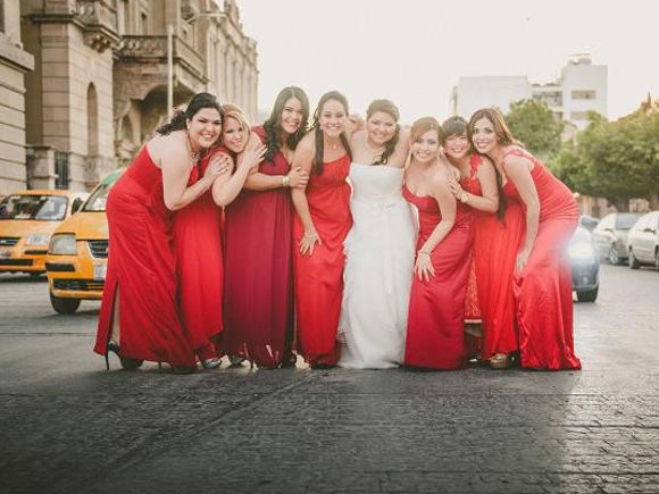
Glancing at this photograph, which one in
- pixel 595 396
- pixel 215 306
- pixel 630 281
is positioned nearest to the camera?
pixel 595 396

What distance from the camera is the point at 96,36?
31.5 meters

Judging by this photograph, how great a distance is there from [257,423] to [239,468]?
0.94m

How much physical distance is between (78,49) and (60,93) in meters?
1.84

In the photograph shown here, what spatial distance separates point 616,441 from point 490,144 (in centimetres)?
308

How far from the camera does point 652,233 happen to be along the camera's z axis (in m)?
23.3

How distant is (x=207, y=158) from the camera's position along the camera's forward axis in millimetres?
7040

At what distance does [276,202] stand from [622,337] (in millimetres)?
4099

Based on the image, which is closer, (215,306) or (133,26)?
(215,306)

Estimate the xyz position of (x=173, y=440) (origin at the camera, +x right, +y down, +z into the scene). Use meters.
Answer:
(-0.79, 0.98, 4.68)

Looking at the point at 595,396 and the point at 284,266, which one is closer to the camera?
the point at 595,396

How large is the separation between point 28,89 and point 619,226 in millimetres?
19358

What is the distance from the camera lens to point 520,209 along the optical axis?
23.9ft

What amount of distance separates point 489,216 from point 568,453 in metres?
3.16

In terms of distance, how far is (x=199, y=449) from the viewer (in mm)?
4491

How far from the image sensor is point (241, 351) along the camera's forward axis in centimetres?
715

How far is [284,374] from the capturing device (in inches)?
269

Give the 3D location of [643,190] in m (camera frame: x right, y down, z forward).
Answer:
(18.83, -3.40, 55.24)

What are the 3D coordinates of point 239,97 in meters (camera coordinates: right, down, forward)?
(-6.44, -10.69, 65.94)

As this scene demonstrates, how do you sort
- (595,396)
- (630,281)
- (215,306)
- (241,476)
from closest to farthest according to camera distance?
(241,476) → (595,396) → (215,306) → (630,281)

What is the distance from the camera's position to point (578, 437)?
472 centimetres

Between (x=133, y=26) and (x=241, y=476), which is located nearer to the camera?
(x=241, y=476)

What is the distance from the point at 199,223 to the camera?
7035 mm
